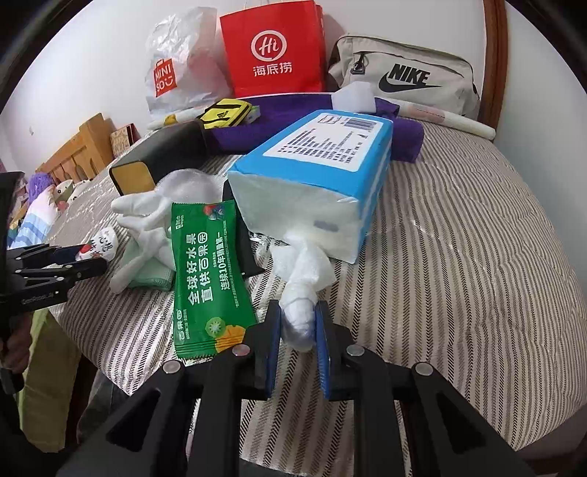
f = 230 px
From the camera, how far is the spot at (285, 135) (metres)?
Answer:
0.163 m
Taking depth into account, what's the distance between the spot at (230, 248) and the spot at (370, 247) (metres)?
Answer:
0.101 m
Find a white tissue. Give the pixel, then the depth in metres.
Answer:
(301, 290), 0.114 m
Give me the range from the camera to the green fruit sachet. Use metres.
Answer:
0.141 m
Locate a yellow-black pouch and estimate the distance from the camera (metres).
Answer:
(227, 112), 0.314 m
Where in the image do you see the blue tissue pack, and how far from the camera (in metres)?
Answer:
(323, 165), 0.126 m
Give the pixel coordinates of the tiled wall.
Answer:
not in frame
